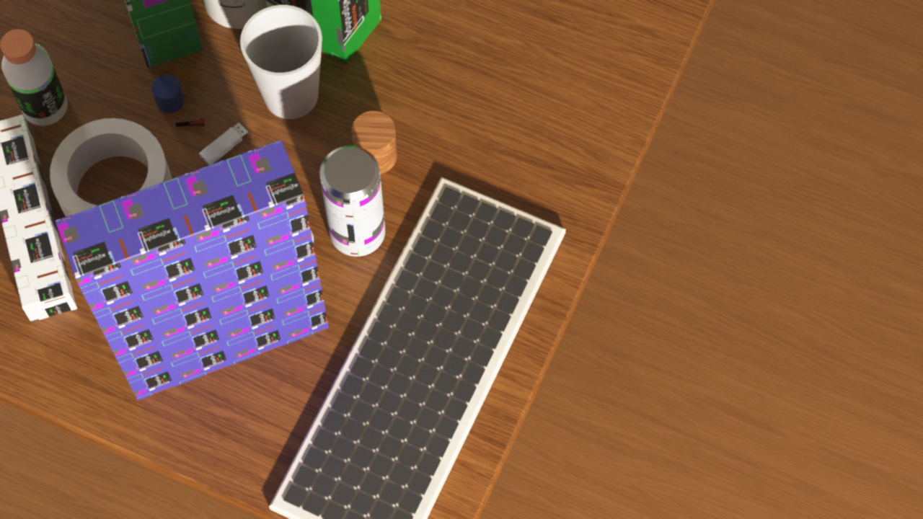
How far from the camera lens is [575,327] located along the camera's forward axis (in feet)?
8.431

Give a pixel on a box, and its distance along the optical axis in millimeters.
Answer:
(200, 269), 1423 millimeters

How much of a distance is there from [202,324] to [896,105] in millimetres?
1519

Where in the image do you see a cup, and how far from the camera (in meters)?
[284, 51], 1.717 meters

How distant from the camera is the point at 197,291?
1.459 metres

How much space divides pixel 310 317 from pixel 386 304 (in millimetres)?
77

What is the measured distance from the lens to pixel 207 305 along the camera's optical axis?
4.891 feet

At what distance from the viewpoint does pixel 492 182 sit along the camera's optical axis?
1.704m

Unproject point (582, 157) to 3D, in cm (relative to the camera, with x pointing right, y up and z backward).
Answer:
(11.7, 9.9, -171.5)

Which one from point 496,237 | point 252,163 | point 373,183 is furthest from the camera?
point 496,237

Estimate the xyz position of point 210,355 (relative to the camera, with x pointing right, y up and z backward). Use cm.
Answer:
(-22.6, -8.6, -158.8)

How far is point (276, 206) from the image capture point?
1.378 metres

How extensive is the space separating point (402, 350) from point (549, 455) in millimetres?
914

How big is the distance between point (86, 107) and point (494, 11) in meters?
0.417

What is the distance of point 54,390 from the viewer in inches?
63.77

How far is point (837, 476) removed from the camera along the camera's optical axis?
2.481 metres

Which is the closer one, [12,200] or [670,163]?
[12,200]

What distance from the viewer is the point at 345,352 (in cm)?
163.5

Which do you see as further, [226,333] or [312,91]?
[312,91]
